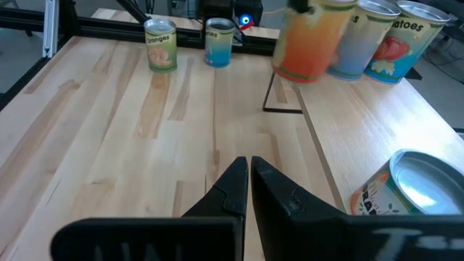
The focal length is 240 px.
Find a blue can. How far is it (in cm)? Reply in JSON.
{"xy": [220, 25], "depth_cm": 54.9}
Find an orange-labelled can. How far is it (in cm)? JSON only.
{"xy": [309, 36], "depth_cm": 23.8}
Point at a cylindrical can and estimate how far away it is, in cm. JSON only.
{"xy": [419, 22], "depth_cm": 30.2}
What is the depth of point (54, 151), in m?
0.37
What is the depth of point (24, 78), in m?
0.47
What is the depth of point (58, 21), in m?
0.55
